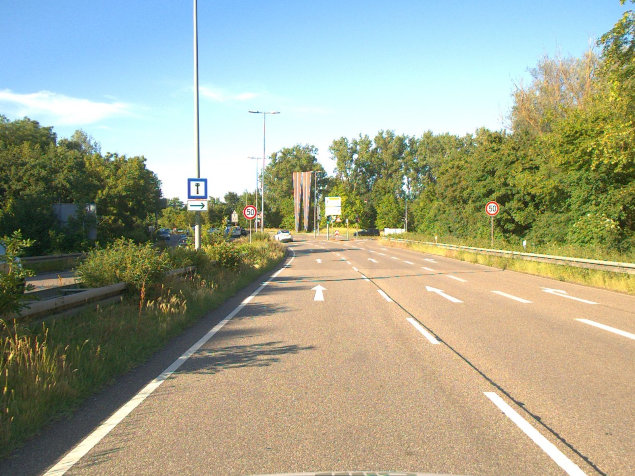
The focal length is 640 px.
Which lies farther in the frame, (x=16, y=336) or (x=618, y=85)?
(x=618, y=85)

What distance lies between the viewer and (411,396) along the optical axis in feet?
20.6

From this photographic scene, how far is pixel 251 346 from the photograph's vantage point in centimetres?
899

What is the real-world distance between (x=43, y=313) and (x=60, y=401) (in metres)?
2.13

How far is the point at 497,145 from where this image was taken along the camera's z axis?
158 feet

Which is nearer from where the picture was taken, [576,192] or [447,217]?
[576,192]

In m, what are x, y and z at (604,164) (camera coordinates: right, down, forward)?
(13.97, -3.42, 30.86)

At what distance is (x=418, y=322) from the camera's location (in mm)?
11503

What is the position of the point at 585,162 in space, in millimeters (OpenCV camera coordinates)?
(13322, -3579, 31591)

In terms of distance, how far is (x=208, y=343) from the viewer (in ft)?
30.3

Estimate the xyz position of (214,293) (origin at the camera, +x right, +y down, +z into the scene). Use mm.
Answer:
(-2372, 1209, 14753)

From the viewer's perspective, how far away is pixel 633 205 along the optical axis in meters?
30.8

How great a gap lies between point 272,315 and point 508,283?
1092 cm

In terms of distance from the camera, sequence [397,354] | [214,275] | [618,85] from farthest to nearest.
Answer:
[618,85]
[214,275]
[397,354]

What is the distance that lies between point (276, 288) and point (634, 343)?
10830 mm

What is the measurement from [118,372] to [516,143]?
2167 inches

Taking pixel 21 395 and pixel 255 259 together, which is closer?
pixel 21 395

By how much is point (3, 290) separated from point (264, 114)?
43.1 m

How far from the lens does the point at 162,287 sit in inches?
453

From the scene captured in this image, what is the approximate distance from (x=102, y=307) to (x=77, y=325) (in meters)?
1.16

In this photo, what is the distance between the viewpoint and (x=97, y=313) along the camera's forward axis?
8.59 m

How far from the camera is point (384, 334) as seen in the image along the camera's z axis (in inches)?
402

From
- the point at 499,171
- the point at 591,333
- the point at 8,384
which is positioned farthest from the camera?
the point at 499,171
